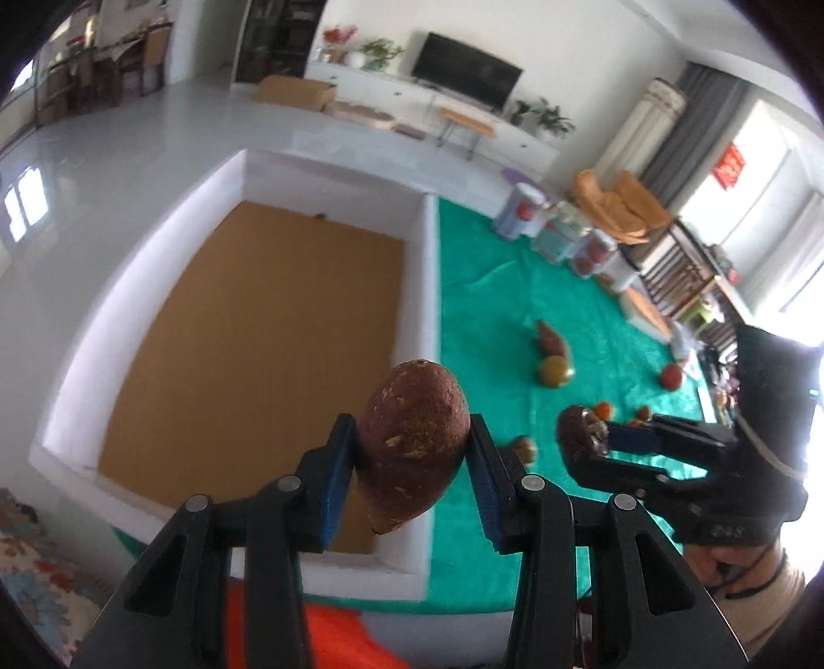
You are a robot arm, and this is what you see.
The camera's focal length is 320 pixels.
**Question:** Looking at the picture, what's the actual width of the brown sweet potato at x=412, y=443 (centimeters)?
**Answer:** 3.6

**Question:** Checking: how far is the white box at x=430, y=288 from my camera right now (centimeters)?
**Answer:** 30.9

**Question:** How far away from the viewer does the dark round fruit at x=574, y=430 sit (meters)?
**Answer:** 0.160

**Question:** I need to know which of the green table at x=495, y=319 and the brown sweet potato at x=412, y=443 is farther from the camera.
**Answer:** green table

